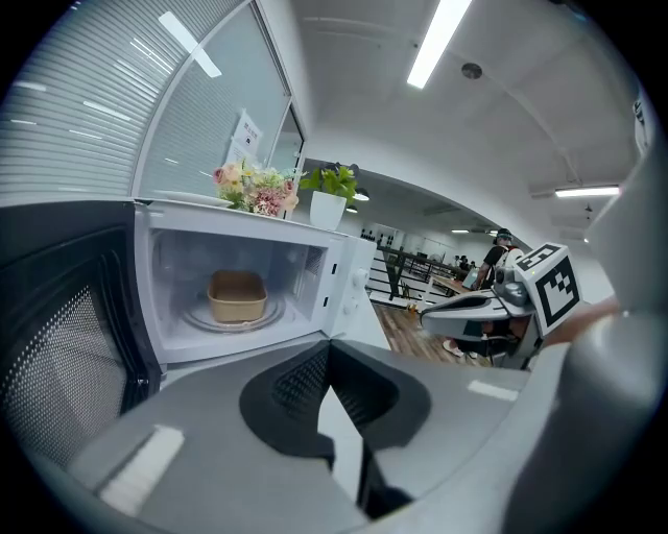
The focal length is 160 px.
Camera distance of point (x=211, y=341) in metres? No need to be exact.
Looks like 0.2 m.
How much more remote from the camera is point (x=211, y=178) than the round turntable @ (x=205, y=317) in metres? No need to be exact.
It's 0.5 m farther away.
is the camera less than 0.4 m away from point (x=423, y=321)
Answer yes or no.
yes
